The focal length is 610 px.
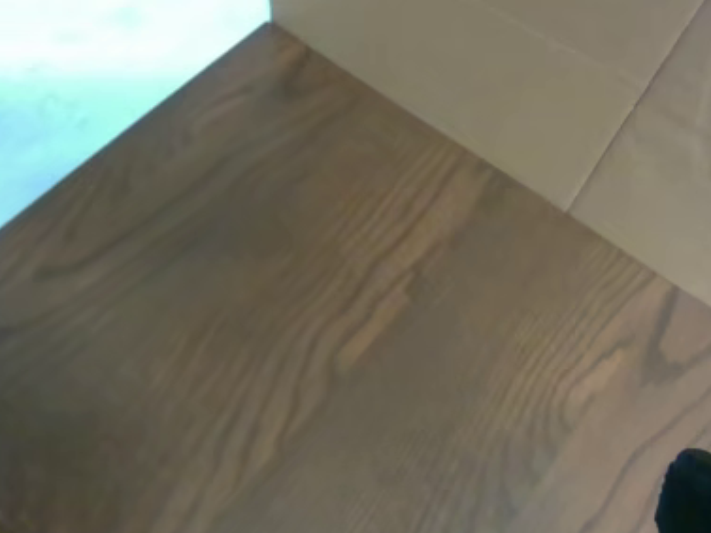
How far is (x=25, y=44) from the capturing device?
1.627 ft

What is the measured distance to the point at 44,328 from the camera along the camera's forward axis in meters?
0.55

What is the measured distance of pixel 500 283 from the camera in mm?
591

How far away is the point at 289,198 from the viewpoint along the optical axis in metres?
0.62

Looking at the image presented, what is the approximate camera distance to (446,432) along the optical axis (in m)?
0.52

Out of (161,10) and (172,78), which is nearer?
(161,10)

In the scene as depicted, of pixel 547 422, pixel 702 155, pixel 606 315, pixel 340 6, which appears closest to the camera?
pixel 702 155

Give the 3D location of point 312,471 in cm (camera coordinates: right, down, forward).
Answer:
(-3.6, 17.1, 50.1)

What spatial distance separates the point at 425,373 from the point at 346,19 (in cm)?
37.1

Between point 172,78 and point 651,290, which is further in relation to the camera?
point 172,78

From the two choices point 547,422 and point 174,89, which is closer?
point 547,422

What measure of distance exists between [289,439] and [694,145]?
394 millimetres

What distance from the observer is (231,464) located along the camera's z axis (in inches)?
19.73

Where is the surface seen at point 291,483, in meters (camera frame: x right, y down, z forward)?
(-0.053, 0.179, 0.497)

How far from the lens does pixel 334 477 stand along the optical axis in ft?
1.64

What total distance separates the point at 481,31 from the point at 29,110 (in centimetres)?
40.6

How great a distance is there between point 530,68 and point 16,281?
506mm

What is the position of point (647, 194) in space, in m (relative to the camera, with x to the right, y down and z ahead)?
(0.251, -0.061, 0.537)

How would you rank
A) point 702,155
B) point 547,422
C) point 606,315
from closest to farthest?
point 702,155 < point 547,422 < point 606,315

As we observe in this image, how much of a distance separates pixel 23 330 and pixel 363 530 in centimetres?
35.2

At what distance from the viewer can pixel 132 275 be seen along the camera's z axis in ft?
1.89

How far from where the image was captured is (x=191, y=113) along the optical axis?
0.67 meters

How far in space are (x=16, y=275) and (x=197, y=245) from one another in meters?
0.17
